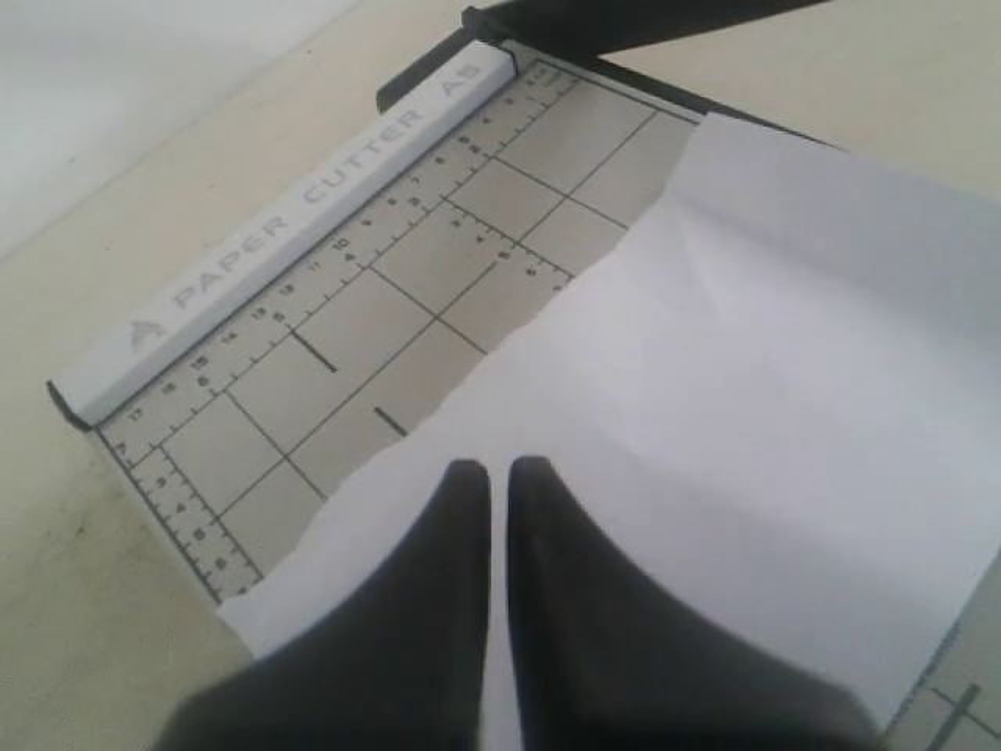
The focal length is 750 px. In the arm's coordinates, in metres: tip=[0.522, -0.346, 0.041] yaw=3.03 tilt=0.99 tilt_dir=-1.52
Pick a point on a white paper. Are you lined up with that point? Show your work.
White paper: pixel (762, 391)
Where the gripper would land if lowered vertically: (523, 585)
Gap right in the image ≈ 0.052 m
Gap up in the image ≈ 0.038 m
Image right, in the arm's axes = (cos(yaw), sin(yaw)) = (cos(3.03), sin(3.03)) = (-0.994, 0.111)
Image up, in the arm's axes = (-sin(yaw), cos(yaw)) = (-0.111, -0.994)
Move = gap right · image right + gap up · image up = 0.052 · (-0.994, 0.111) + 0.038 · (-0.111, -0.994) = (-0.056, -0.032) m
New position = tip + move = (0.522, -0.346) + (-0.056, -0.032) = (0.466, -0.378) m
Distance to move = √((-0.056)² + (-0.032)²) = 0.064 m
Lined up (within 0.02 m)? 0.064 ≥ 0.02, so no
